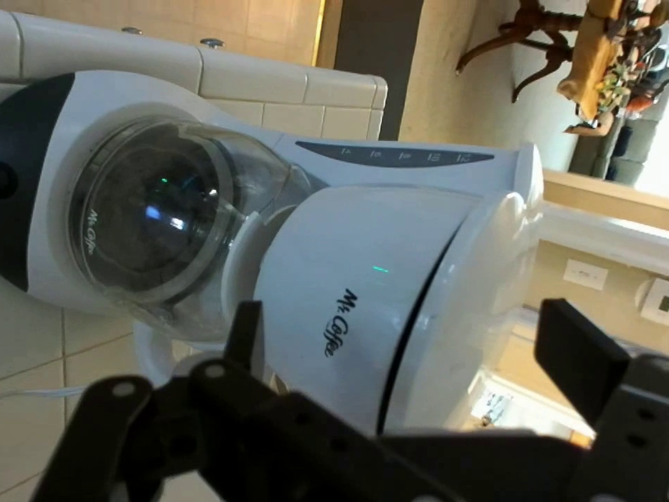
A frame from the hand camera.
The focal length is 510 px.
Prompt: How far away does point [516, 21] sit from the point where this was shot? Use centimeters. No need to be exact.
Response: Roughly 357 centimeters from the viewpoint.

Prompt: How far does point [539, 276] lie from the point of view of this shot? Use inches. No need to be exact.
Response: I'd estimate 68 inches.

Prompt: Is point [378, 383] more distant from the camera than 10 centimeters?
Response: yes

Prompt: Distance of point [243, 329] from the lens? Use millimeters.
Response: 136 millimeters or so.

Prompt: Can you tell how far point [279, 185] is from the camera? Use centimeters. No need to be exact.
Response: 29 centimeters or so.

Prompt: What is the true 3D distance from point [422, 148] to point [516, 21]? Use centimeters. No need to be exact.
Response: Somewhere around 375 centimeters.

